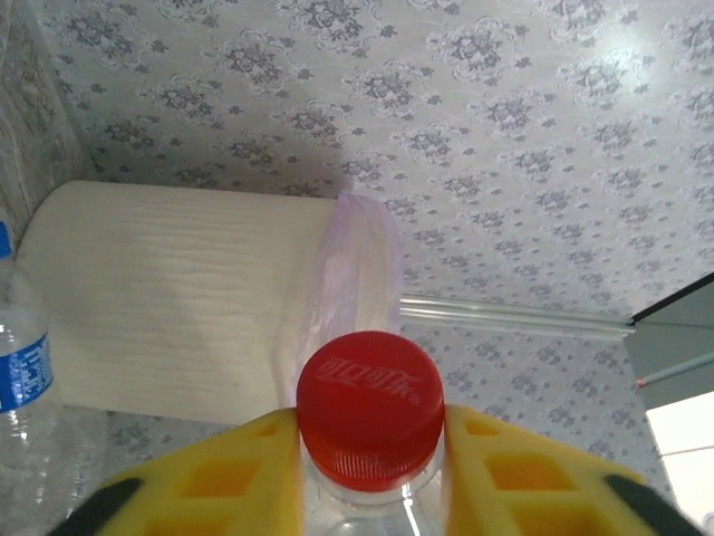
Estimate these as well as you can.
the spot at pixel (618, 350) distance from lens: 89.3 centimeters
depth reading for the spot at pixel (619, 352): 89.1 centimeters
depth at the spot at pixel (653, 393): 229.4 centimeters
